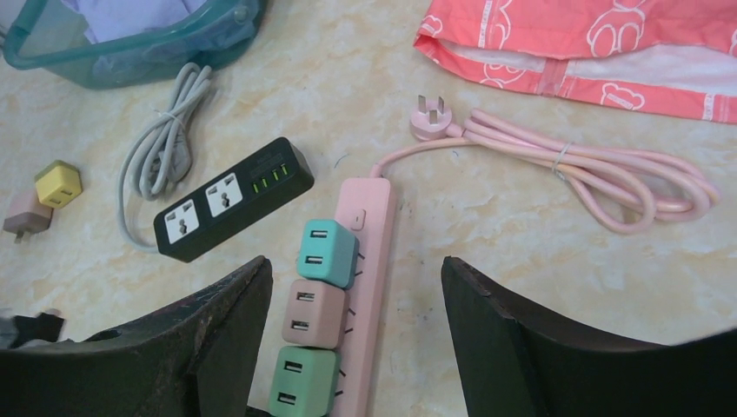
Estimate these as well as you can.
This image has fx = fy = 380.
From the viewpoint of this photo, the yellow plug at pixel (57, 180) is 44.5 cm away.
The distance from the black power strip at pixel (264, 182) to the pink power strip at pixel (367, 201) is 10.4 cm.
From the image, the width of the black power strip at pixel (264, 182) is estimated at 5.5 cm.
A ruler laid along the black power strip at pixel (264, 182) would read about 16.1 cm.
